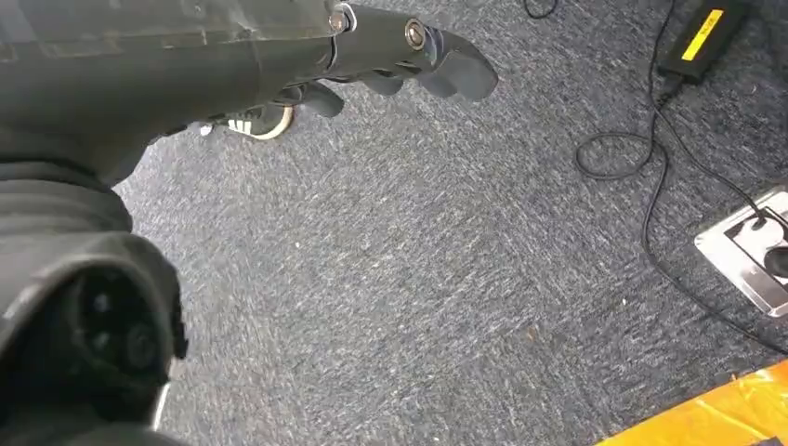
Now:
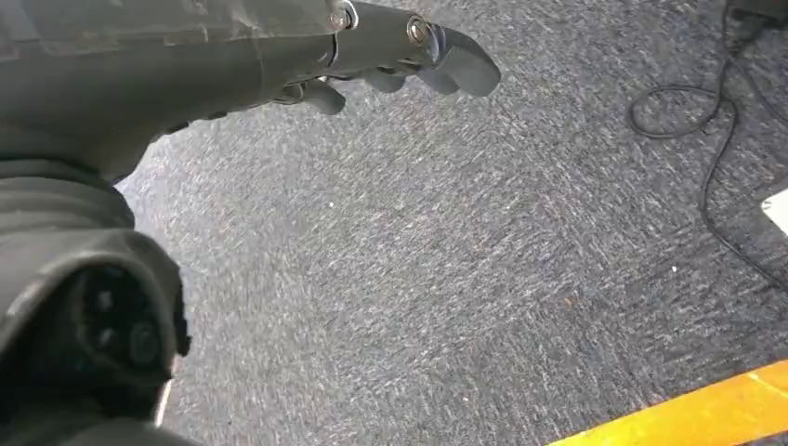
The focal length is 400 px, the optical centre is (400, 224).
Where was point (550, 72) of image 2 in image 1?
[503, 118]
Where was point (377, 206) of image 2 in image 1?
[343, 246]
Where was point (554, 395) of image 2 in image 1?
[521, 430]
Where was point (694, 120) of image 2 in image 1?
[632, 163]
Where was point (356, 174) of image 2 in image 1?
[321, 214]
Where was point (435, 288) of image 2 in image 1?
[402, 327]
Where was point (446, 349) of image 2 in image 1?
[415, 389]
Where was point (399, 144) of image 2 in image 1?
[363, 185]
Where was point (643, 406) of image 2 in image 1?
[604, 437]
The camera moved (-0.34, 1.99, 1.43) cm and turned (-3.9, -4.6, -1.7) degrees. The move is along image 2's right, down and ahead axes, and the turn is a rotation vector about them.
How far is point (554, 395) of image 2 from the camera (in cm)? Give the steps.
In image 1: (521, 430)
Lens distortion: small
Corrected for the turn = (521, 430) rotated by (3.9, 4.6, 1.7) degrees = (547, 406)
Disparity in y = 406 − 395 = 11 px
Pixels from centre = 406 − 224 = 182 px
Depth = (focal length × move down − pixels from centre × move ahead) / disparity = (400 × 1.99 − 182 × 1.43) / 11 = (796 − 260.26) / 11 = 535.74 / 11 = 48.7 cm
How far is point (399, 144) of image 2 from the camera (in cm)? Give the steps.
In image 1: (363, 185)
Lens distortion: small
Corrected for the turn = (363, 185) rotated by (3.9, 4.6, 1.7) degrees = (397, 157)
Disparity in y = 157 − 144 = 13 px
Pixels from centre = 157 − 224 = -67 px
Depth = (focal length × move down − pixels from centre × move ahead) / disparity = (400 × 1.99 − (-67) × 1.43) / 13 = (796 − (-95.81)) / 13 = 891.81 / 13 = 68.6 cm
